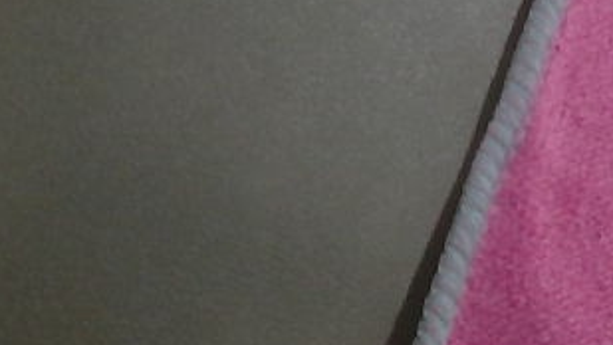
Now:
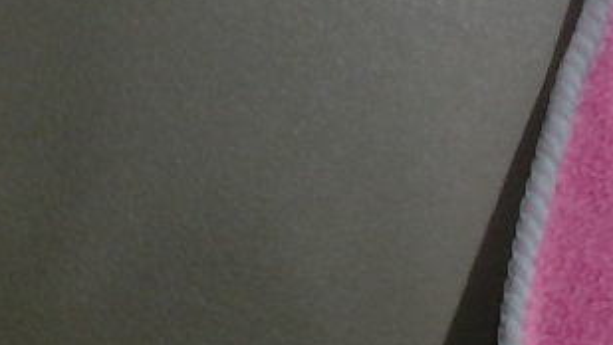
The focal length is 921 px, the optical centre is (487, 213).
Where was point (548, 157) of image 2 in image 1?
[458, 252]
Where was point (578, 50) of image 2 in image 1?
[495, 139]
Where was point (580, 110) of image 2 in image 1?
[496, 200]
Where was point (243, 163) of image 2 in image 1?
[115, 269]
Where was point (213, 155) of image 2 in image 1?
[81, 262]
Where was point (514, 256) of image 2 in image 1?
out of view
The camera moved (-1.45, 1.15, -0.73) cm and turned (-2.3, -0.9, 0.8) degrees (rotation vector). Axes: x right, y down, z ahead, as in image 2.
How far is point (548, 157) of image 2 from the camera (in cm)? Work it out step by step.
In image 1: (458, 252)
Lens distortion: small
With the camera's turn undone = (458, 252) rotated by (2.3, 0.9, -0.8) degrees = (473, 215)
Parallax in x = 473 - 548 = -75 px
Pixels from centre = 473 - 487 = -14 px
Depth = (focal length * move right - pixels from centre * move ahead) / parallax = (921 * (-1.45) - (-14) * (-0.73)) / (-75) = (-1335.45 - 10.22) / (-75) = -1345.67 / (-75) = 17.9 cm
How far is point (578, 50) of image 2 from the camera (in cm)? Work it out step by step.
In image 1: (495, 139)
Lens distortion: small
With the camera's turn undone = (495, 139) rotated by (2.3, 0.9, -0.8) degrees = (508, 101)
Parallax in x = 508 - 578 = -70 px
Pixels from centre = 508 - 487 = 21 px
Depth = (focal length * move right - pixels from centre * move ahead) / parallax = (921 * (-1.45) - 21 * (-0.73)) / (-70) = (-1335.45 - (-15.33)) / (-70) = -1320.12 / (-70) = 18.9 cm
